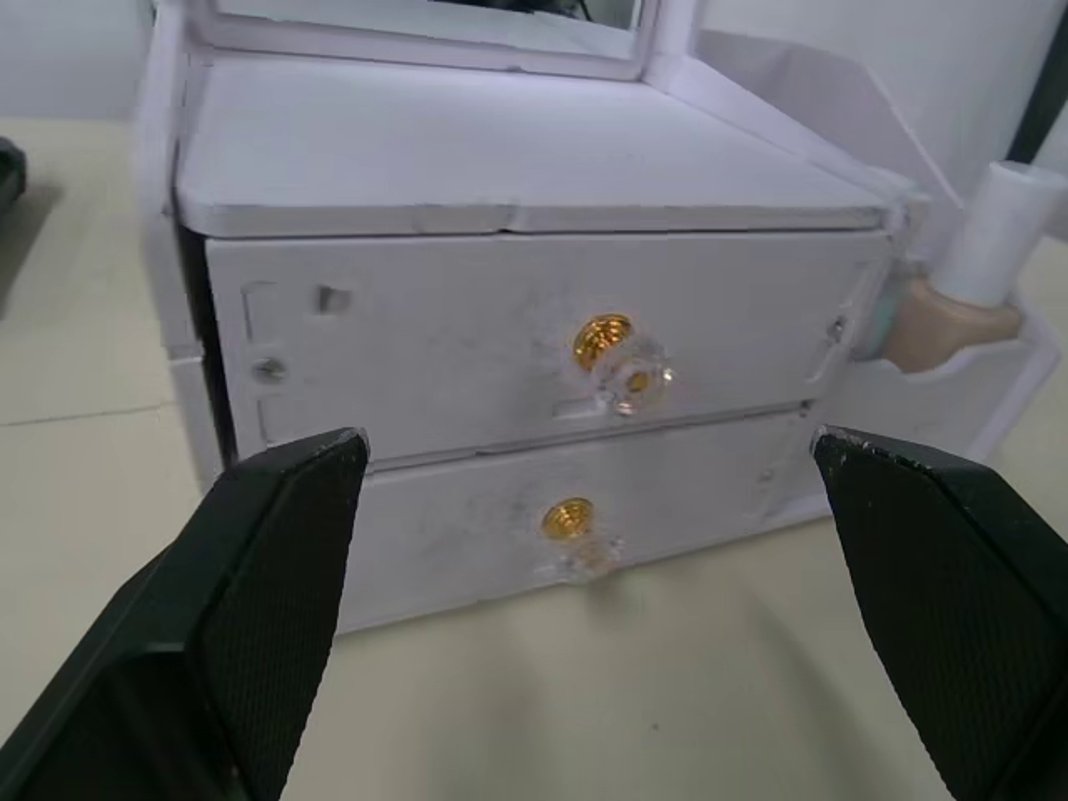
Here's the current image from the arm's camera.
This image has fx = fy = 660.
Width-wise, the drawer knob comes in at 0.7 in.
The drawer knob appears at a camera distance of 5.5 in.
